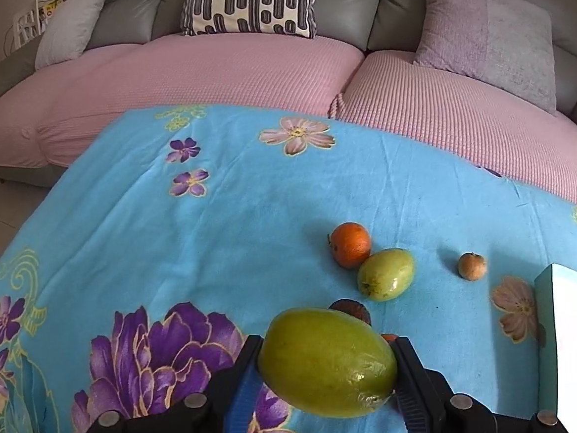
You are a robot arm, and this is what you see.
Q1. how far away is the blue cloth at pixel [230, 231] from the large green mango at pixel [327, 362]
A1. ~185 mm

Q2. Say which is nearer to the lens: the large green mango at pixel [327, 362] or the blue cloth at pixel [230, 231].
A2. the large green mango

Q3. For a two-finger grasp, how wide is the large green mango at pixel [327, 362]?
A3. ~47 mm

